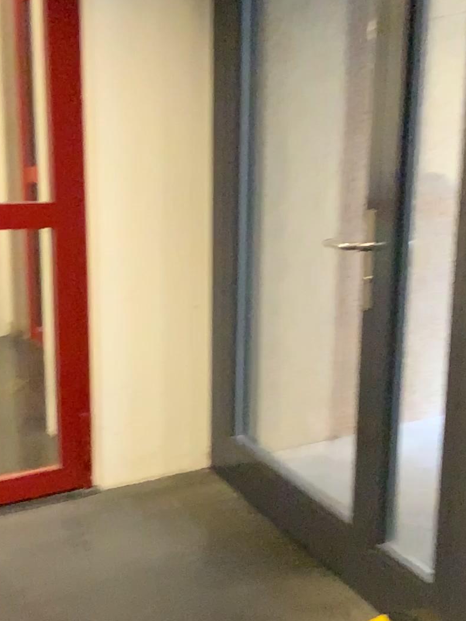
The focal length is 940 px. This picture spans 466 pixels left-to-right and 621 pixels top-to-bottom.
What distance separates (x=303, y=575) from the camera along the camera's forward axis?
2.94 m

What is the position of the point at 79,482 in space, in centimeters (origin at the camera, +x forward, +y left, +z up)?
(357, 58, -66)

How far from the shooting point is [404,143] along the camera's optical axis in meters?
2.55

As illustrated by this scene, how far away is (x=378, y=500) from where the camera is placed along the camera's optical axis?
2766 millimetres

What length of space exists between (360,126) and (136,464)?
159 cm

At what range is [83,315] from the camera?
348cm

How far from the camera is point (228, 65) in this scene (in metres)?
3.49

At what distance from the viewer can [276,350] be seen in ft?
12.5

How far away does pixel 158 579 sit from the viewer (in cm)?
288

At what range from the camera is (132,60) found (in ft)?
10.8

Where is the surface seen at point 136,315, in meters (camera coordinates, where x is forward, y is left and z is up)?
(3.48, 0.36, -0.02)

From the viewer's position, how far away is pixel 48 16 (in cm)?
355

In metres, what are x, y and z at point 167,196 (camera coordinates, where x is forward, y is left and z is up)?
(3.47, 0.24, 0.42)

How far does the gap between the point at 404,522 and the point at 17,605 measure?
3.74 feet
